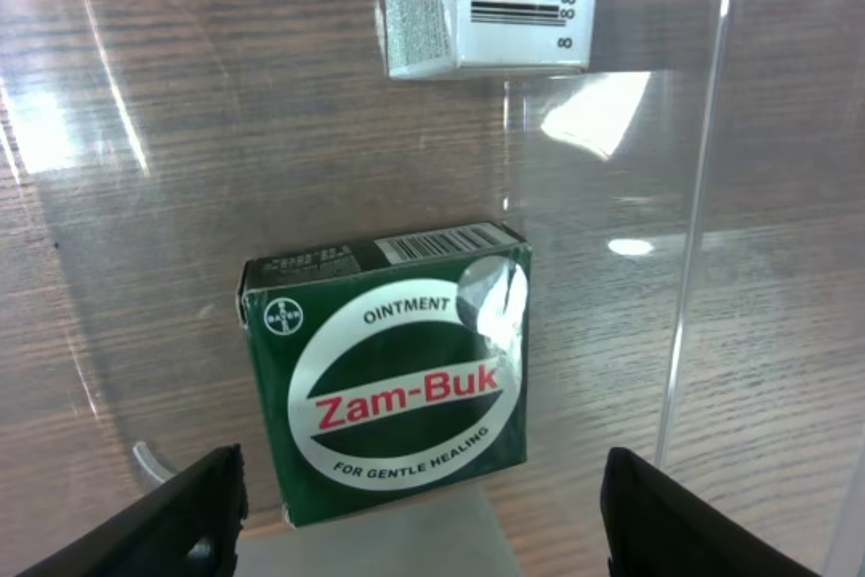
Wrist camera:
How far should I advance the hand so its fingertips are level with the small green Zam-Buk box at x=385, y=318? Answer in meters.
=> 0.026 m
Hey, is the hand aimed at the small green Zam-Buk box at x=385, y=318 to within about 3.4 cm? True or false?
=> True
